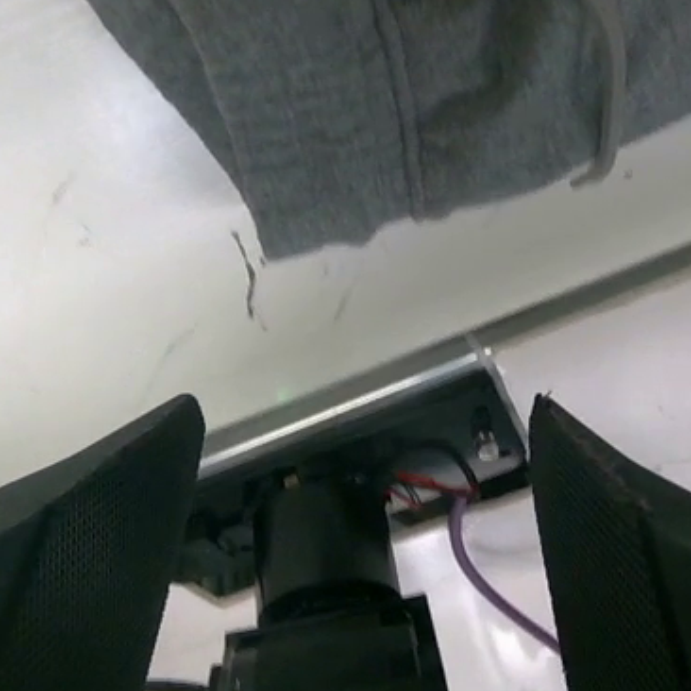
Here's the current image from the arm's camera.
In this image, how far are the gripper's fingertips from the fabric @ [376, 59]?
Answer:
~3.6 in
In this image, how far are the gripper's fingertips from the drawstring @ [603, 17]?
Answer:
~4.8 in
